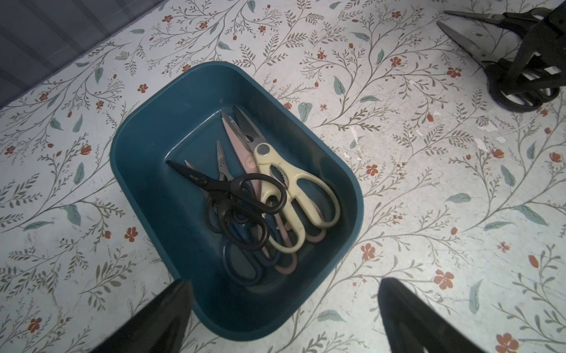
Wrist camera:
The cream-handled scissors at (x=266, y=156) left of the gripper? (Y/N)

Y

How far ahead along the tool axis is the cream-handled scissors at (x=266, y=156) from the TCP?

Approx. 156 millimetres

